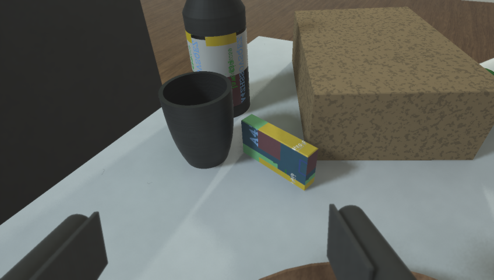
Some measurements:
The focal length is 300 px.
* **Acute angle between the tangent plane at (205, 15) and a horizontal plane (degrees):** 59
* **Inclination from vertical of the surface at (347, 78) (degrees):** 90
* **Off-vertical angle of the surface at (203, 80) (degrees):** 0
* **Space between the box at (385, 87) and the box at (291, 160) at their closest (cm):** 2.0
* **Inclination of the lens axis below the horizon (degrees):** 39
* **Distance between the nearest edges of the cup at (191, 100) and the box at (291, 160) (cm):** 0.7
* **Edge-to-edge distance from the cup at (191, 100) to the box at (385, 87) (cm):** 7.3
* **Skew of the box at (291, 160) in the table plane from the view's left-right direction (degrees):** 45
